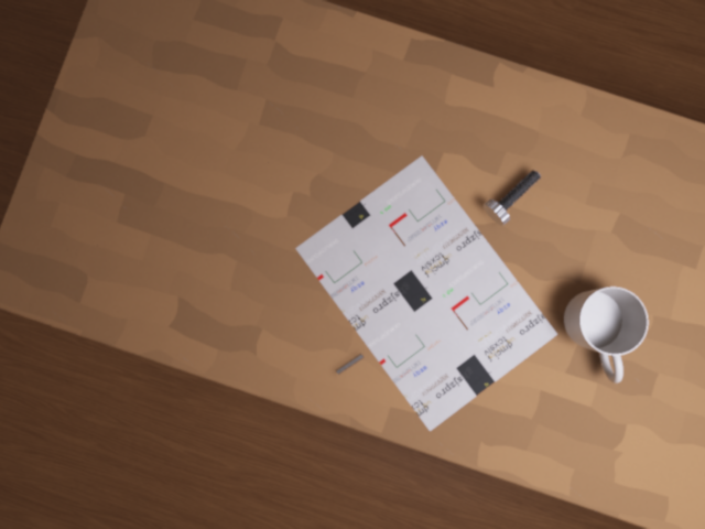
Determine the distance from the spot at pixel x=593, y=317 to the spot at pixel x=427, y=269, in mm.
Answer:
226mm
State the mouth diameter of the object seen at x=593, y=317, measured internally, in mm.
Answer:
79mm
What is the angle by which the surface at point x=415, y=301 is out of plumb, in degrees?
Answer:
90°
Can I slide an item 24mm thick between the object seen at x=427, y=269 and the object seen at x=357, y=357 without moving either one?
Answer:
nope
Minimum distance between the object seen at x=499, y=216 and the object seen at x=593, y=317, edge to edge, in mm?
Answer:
132mm
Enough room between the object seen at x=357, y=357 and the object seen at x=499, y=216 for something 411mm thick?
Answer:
nope
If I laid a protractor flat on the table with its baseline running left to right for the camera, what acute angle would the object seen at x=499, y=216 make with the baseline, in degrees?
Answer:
43°
